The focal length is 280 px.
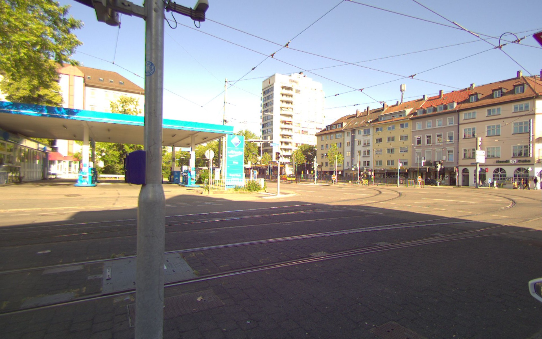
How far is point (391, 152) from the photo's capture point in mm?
67445

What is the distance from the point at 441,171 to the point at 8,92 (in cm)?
8802

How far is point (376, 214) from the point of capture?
9.17 m

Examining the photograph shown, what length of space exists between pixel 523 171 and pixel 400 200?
47731 millimetres

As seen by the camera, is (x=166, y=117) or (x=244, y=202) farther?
(x=166, y=117)

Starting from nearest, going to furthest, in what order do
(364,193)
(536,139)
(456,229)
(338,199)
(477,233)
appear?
1. (477,233)
2. (456,229)
3. (338,199)
4. (364,193)
5. (536,139)

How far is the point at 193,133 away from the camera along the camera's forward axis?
25.6 m

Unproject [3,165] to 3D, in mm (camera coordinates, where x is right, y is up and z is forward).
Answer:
(-18921, 443, 19518)

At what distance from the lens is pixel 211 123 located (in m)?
23.3

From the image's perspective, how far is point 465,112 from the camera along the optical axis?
2118 inches

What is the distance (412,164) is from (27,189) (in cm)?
6484

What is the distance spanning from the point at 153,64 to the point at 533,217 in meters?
12.1

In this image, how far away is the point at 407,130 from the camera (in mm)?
64133

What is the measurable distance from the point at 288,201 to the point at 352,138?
6911 cm

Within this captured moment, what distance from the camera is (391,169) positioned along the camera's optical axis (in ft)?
222

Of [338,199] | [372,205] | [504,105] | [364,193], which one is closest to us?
[372,205]

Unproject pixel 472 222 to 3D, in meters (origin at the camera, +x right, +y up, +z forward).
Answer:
(5.74, -1.42, 8.02)

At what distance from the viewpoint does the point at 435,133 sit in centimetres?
5883

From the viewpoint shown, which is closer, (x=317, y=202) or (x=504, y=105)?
(x=317, y=202)

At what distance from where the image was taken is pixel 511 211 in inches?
415

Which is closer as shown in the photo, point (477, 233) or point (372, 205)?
point (477, 233)

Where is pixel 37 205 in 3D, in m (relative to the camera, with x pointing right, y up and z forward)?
(-9.85, -1.36, 11.65)

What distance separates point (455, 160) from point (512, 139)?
952 cm
